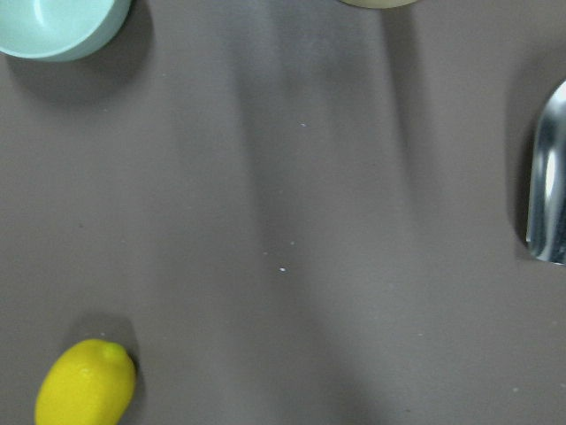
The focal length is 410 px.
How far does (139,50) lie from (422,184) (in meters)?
0.259

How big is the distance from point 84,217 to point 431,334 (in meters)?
0.306

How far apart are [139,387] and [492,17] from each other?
41.7cm

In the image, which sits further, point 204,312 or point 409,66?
point 204,312

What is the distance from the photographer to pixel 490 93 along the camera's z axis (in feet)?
1.039

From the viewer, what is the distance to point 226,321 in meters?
0.343

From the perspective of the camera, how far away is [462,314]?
323 mm

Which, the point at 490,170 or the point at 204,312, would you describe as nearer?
the point at 490,170

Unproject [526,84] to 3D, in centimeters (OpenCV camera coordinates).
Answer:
(18.7, -9.7, 31.4)

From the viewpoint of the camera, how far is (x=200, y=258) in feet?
1.129

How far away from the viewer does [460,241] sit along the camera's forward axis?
321 mm

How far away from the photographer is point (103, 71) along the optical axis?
34.8cm

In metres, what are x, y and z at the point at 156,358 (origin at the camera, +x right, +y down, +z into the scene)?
(-0.109, 0.126, 0.350)

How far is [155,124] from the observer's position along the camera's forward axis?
0.345 metres

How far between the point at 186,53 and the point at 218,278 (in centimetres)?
18.9

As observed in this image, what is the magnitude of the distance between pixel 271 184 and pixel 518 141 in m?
0.195

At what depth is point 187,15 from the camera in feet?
1.114

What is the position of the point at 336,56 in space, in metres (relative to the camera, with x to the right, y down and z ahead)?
(0.042, -0.124, 0.328)

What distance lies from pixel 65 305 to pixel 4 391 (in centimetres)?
10.1

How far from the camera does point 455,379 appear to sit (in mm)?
324
